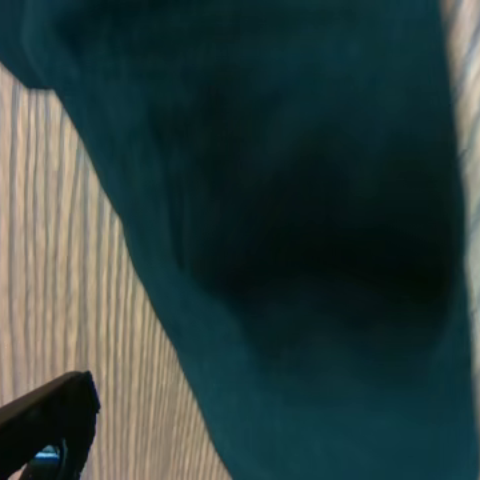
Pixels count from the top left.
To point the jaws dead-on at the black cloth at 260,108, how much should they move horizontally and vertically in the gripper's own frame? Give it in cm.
left by 1.2 / up by 5.0

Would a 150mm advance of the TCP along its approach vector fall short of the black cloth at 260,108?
nope

